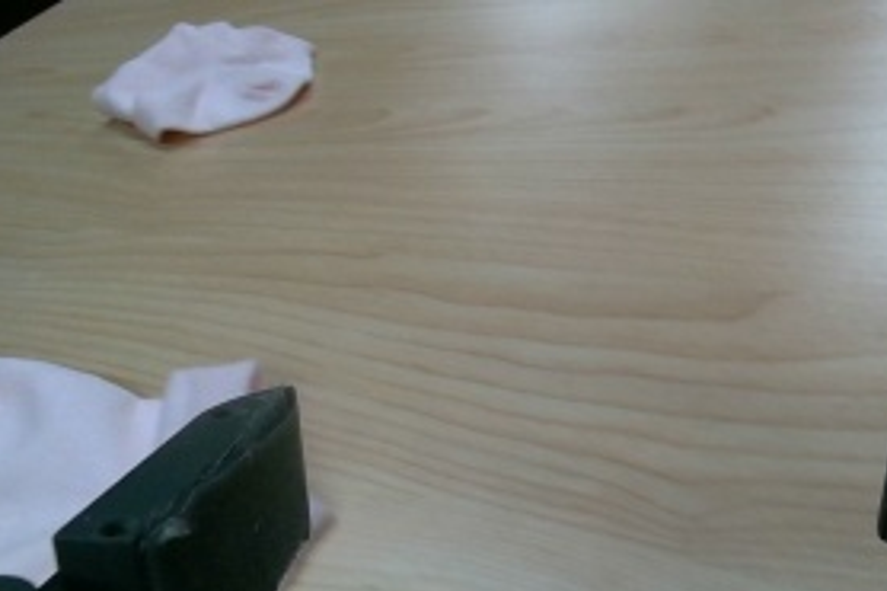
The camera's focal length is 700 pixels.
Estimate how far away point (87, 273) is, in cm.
27.8
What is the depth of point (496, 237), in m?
0.24
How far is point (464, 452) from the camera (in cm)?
18.0
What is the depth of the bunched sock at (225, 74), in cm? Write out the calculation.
Real size ≈ 11.6 cm
Opposite edges: (92, 90), (311, 64)
Size in the image = sqrt((311 - 92)^2 + (90 - 64)^2) = 221 px
Depth = focal length * real size / size in the image = 700 * 11.6 / 221 = 36.7 cm
